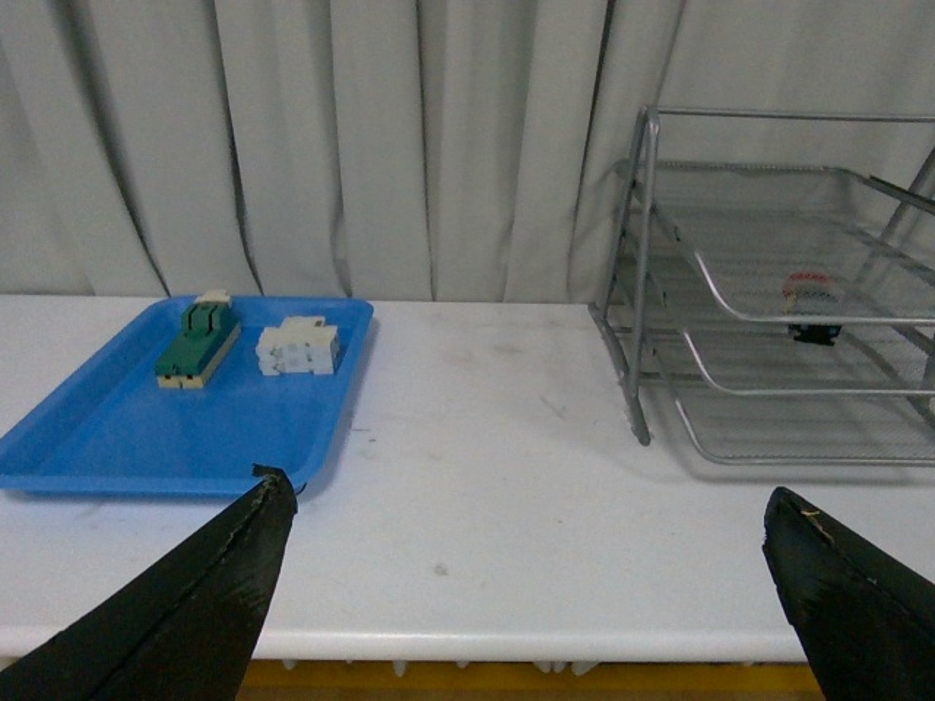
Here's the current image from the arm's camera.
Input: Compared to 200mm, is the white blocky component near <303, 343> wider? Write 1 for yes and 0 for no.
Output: 0
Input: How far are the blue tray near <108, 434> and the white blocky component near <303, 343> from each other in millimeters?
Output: 194mm
